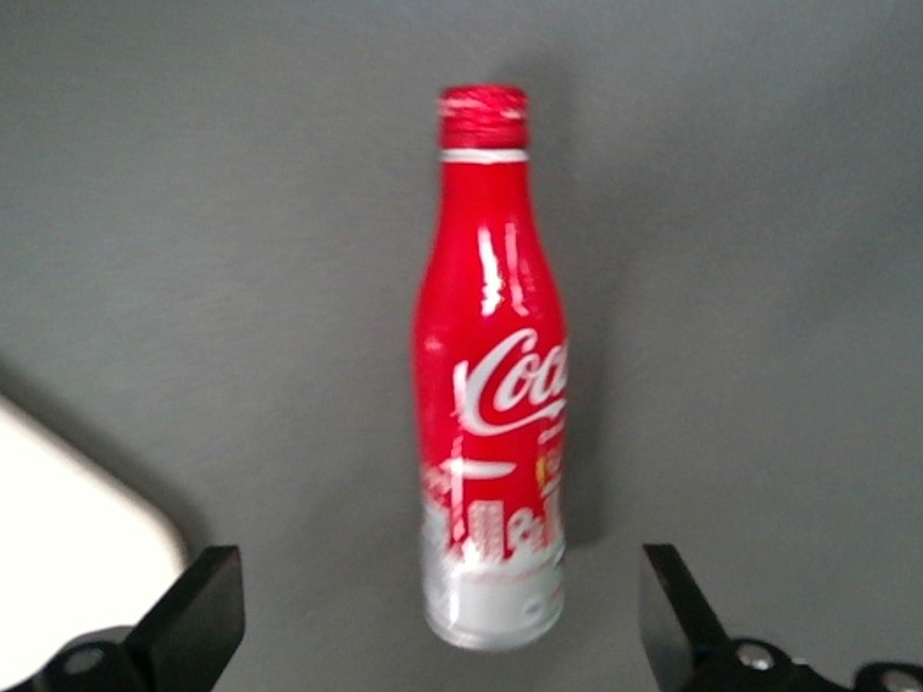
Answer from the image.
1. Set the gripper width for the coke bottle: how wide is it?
4.6 cm
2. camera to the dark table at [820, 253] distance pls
23.7 cm
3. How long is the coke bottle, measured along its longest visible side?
16.9 cm
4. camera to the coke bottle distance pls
18.7 cm
